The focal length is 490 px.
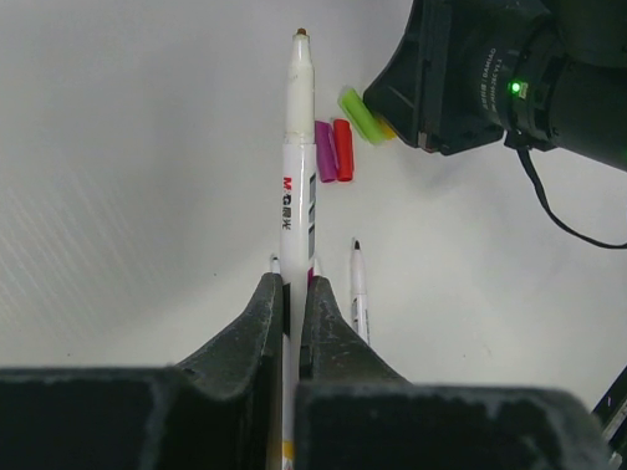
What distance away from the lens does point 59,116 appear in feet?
0.873

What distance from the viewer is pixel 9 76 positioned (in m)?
0.260

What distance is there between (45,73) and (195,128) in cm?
8.5

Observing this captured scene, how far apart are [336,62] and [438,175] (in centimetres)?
11.2

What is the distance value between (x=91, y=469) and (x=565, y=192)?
0.454 metres

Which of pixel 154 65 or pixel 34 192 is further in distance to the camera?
pixel 154 65

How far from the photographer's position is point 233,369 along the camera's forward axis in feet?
0.263

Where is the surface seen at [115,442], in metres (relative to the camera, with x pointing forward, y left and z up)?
(0.032, 0.013, -0.013)

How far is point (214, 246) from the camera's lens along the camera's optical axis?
284 mm

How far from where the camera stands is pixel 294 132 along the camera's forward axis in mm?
133

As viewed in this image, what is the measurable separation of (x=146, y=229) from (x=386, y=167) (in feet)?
0.555

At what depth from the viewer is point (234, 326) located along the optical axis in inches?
4.05

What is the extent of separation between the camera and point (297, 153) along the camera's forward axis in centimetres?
13.4

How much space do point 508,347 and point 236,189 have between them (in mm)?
226

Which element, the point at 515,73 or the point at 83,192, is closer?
the point at 515,73

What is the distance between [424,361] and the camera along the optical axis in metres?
0.324

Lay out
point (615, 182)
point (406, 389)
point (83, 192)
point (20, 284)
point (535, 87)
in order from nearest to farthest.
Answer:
point (406, 389), point (535, 87), point (20, 284), point (83, 192), point (615, 182)

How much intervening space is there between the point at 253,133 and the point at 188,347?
0.137 meters

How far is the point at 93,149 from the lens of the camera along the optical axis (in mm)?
269

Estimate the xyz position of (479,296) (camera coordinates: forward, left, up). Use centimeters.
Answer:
(35.4, -12.1, -4.5)

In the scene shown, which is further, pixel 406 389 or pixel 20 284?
pixel 20 284

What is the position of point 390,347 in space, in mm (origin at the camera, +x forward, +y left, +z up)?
(316, -50, -73)

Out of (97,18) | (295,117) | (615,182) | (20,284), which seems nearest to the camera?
(295,117)
